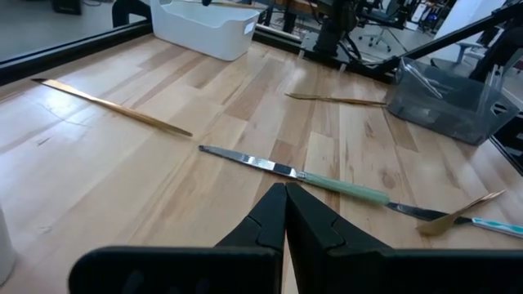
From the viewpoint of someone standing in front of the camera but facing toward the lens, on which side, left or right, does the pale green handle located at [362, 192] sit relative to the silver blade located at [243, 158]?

left

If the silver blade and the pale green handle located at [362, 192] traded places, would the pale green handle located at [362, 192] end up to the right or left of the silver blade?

left

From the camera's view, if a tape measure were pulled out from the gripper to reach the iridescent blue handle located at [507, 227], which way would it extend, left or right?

right

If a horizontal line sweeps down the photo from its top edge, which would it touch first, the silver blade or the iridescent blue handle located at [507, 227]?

the silver blade

